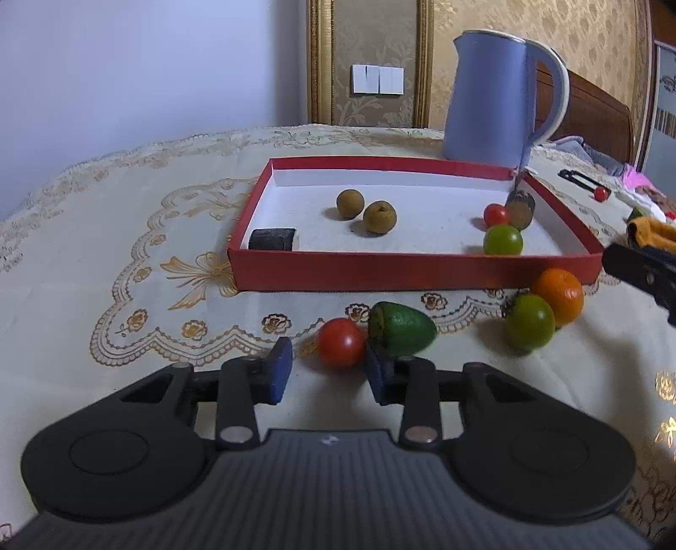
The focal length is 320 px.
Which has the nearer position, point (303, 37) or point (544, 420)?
point (544, 420)

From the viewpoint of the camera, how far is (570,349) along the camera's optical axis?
162 mm

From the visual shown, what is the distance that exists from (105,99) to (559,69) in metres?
1.07

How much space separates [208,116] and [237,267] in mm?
812

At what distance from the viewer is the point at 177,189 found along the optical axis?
1.189 ft

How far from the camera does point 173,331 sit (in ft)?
0.58

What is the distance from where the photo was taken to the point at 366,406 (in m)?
0.14

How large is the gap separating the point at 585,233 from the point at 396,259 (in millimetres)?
214

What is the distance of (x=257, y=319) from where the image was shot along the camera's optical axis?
190 millimetres

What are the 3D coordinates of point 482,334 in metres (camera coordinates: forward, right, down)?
(0.179, 0.096, 0.042)

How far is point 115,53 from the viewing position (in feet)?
1.91

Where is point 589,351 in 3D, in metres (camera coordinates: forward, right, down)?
(0.158, 0.181, 0.058)

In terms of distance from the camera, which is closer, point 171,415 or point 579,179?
point 171,415

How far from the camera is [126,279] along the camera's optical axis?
217 mm

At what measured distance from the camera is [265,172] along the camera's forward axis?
309 mm

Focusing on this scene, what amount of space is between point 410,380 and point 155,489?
0.07 m

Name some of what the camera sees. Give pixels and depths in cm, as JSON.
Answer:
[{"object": "shallow red cardboard tray", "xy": [380, 271], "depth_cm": 19.8}, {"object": "green round fruit", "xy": [530, 322], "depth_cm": 14.9}, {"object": "small round red tomato", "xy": [340, 342], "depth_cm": 14.9}, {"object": "cream embroidered desk", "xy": [127, 271], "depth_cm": 22.5}, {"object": "bright orange mandarin", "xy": [559, 290], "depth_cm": 16.9}]
